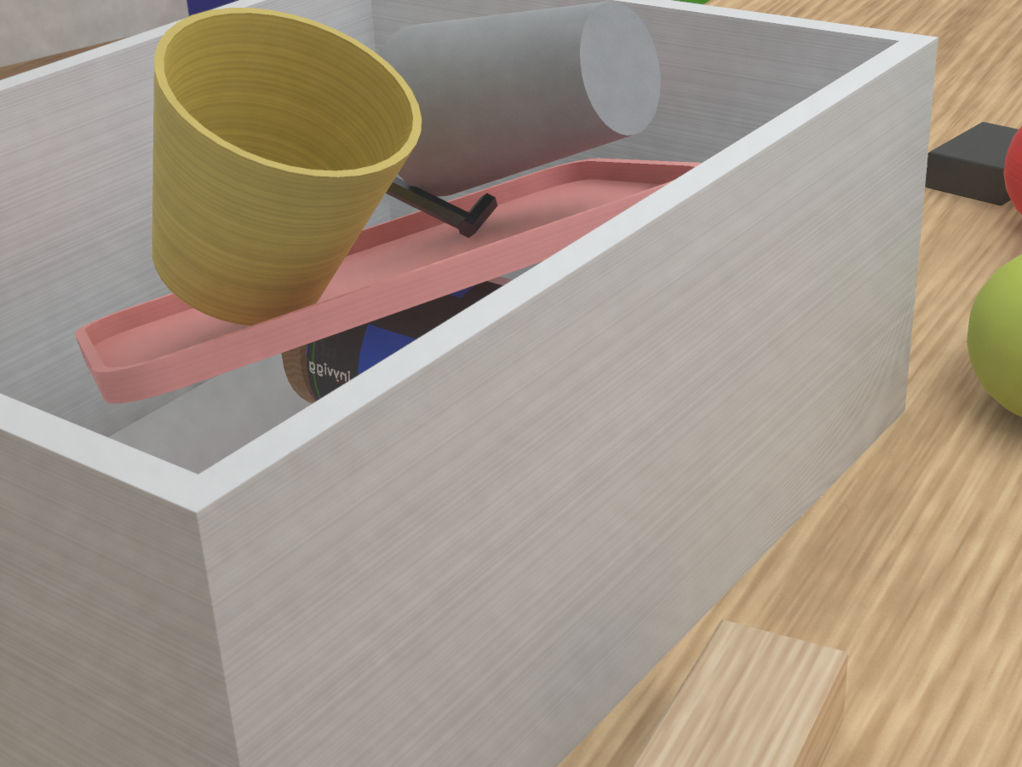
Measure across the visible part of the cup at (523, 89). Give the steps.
True size ~ 5.7 cm
Opposite edges: (511, 13), (536, 166)
Size in the image = sqrt((536 - 511)**2 + (166 - 13)**2) = 155 px
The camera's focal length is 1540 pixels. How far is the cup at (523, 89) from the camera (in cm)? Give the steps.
Depth = focal length * true size / size in the image = 1540 * 5.7 / 155 = 56.6 cm
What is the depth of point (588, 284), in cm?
44.1
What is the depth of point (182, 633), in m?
0.36
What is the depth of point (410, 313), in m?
0.63
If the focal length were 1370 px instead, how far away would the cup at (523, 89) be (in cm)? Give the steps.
Depth = focal length * true size / size in the image = 1370 * 5.7 / 155 = 50.4 cm
